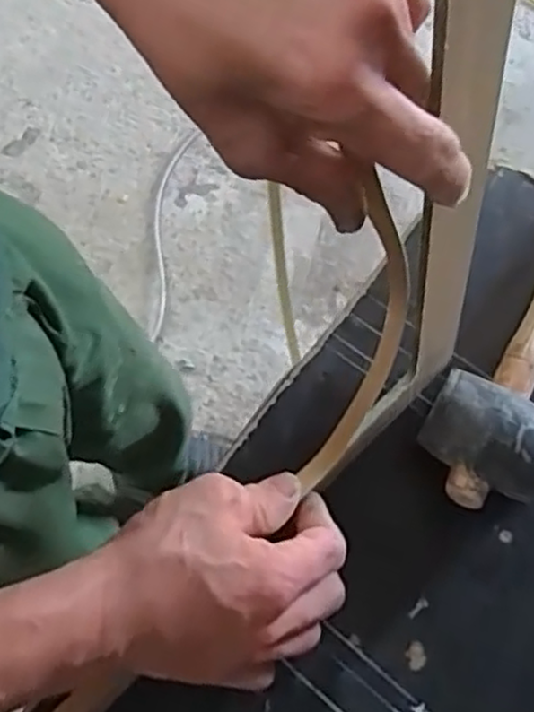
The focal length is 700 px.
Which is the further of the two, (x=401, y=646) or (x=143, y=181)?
(x=143, y=181)

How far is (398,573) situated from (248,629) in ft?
0.41

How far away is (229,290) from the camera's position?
1.47 m

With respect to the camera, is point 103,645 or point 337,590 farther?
point 337,590

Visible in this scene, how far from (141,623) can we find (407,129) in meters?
0.26

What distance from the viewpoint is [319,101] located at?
8.32 inches

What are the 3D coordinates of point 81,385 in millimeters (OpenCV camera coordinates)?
(-172, 19, 678)

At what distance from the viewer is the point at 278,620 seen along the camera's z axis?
1.279ft

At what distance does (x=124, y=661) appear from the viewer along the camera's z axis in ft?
1.21

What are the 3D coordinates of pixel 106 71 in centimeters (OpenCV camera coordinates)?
(-40.8, -72.8, 167.5)

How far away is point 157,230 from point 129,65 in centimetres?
48.7

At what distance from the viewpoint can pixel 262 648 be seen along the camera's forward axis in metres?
0.40

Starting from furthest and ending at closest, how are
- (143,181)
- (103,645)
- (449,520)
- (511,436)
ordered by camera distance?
(143,181), (449,520), (511,436), (103,645)

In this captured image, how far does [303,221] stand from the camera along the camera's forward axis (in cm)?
149.4

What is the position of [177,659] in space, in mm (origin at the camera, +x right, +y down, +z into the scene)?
(-43, 143, 385)

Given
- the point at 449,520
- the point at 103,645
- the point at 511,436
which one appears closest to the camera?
the point at 103,645

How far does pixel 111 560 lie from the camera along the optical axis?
1.197 ft

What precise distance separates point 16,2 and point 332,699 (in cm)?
190.5

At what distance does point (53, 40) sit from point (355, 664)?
1.75m

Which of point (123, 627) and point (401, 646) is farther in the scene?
point (401, 646)

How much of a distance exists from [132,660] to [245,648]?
0.189ft

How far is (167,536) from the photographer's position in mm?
372

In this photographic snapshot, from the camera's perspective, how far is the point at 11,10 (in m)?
1.79
